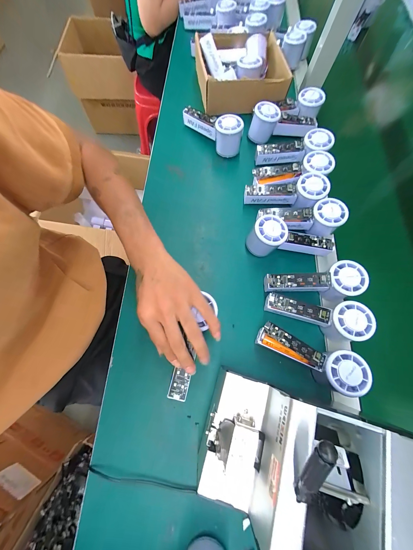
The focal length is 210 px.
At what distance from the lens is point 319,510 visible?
0.221 meters

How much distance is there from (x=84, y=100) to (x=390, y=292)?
7.226 ft

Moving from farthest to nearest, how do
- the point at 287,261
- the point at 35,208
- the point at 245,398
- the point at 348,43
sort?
the point at 348,43
the point at 287,261
the point at 35,208
the point at 245,398

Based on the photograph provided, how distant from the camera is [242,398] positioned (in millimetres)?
246

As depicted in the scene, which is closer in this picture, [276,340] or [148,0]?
[276,340]

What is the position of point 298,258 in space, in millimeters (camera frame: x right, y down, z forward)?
(176, -31, 395)

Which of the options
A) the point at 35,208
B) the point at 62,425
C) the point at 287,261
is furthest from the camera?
the point at 62,425

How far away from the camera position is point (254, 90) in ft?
1.549

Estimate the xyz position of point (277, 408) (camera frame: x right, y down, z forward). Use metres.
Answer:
(0.081, 0.153, 0.236)

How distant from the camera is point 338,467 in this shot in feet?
0.642

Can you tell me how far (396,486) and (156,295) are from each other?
0.912 ft

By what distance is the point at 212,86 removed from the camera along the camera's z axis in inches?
18.45

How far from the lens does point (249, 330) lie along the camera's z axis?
345mm

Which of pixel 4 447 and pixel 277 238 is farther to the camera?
pixel 4 447

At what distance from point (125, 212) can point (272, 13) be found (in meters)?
0.926

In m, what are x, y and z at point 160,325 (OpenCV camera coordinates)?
(-0.057, 0.064, 0.258)

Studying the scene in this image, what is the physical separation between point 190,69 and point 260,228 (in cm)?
76.9

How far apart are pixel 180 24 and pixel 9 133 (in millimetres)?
831

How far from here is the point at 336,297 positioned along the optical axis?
363 mm

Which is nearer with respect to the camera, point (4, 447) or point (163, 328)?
point (163, 328)

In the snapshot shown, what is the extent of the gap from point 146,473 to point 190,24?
1088 millimetres

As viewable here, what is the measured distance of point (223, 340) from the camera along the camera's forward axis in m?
0.339

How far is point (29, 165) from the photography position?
232 mm
